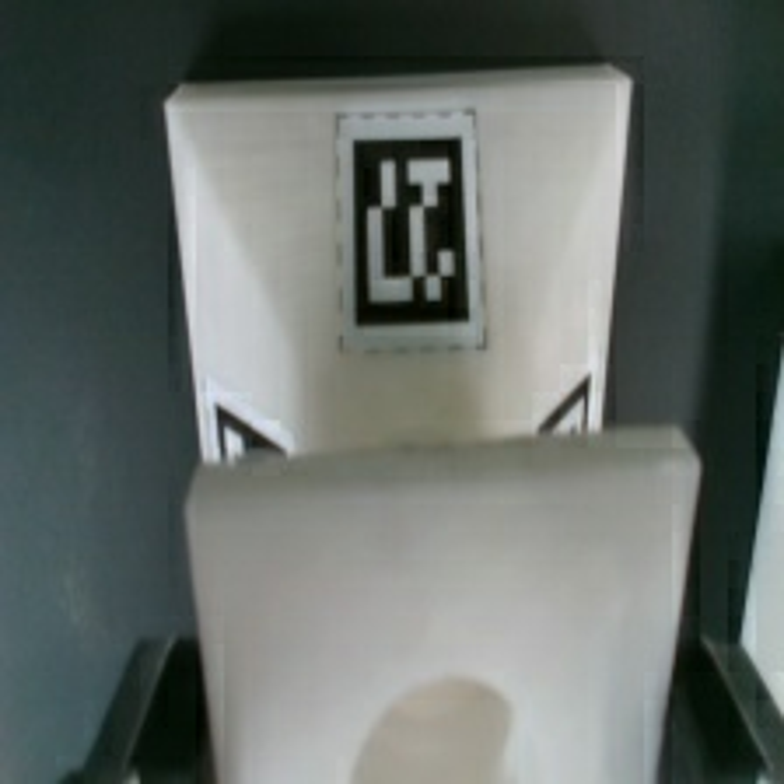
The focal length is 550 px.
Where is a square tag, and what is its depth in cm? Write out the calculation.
Pixel: (411, 204)
Edge pixels: (340, 235), (477, 230)
Span in the image = √((477 - 340)² + (235 - 230)²) = 137 px
True span ≈ 2.7 cm
Distance from the camera = focal length × true span / span in the image = 550 × 2.7 / 137 = 10.8 cm
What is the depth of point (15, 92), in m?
0.107
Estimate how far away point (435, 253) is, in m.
0.109
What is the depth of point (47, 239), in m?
0.115
